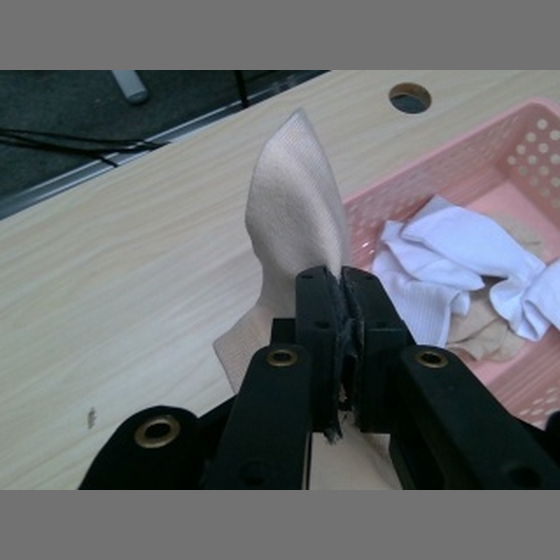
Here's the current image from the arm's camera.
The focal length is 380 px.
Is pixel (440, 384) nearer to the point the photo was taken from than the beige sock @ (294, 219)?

yes

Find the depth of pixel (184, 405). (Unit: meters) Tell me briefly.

About 0.312 m.

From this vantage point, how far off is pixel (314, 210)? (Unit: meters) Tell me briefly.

About 0.130 m from the camera.

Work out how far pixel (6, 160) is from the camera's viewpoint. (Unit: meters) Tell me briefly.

That's 1.232 m.

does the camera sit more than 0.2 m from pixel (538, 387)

yes

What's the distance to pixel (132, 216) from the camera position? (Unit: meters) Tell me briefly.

Looks like 0.383 m.

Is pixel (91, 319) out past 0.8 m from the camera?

no

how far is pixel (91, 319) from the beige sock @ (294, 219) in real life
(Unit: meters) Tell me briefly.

Just about 0.275 m.

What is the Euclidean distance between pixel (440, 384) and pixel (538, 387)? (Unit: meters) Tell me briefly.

Just about 0.311 m.

